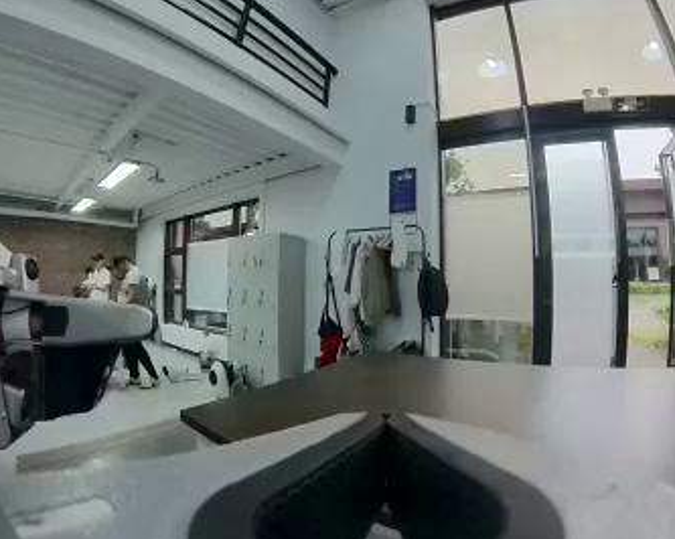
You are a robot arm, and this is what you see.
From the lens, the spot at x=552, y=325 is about 2.30 meters away.
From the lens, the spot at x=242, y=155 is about 3.64 meters away.
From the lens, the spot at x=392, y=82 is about 2.99 meters away.
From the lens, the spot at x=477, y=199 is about 2.74 meters away.
